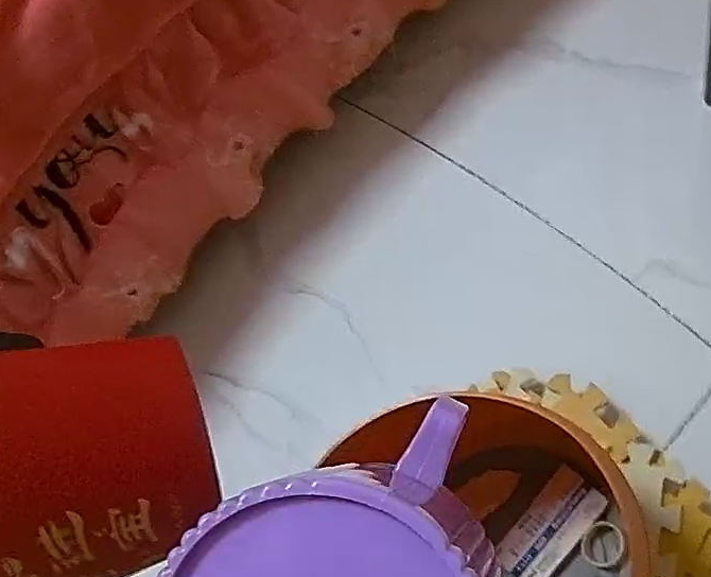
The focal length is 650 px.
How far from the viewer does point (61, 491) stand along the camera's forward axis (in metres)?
0.109

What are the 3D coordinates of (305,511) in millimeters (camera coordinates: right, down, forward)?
(-7, 32, 90)

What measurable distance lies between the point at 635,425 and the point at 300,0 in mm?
596

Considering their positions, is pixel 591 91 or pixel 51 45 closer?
pixel 51 45

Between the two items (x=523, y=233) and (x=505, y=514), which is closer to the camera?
(x=505, y=514)

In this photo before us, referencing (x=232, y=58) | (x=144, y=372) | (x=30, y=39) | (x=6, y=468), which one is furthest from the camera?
(x=232, y=58)

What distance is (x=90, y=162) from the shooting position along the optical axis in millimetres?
667

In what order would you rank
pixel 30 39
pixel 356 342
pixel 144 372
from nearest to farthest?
1. pixel 144 372
2. pixel 30 39
3. pixel 356 342

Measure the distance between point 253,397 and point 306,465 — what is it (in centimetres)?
11.9

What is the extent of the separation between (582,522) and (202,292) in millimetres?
603

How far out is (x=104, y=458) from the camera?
0.378 feet

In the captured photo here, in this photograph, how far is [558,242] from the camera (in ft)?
2.468

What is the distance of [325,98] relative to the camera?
862mm

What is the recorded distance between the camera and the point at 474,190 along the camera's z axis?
2.688ft

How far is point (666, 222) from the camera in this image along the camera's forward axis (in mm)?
714

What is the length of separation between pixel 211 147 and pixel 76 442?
27.57 inches

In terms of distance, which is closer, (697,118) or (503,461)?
(503,461)

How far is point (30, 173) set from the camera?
24.31 inches

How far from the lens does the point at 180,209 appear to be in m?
0.799

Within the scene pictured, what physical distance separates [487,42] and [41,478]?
0.929 meters

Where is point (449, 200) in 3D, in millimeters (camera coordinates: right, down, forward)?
(118, -113, 826)

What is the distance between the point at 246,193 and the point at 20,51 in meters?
0.376

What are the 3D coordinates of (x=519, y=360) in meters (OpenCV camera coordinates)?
(0.183, 0.075, 0.715)
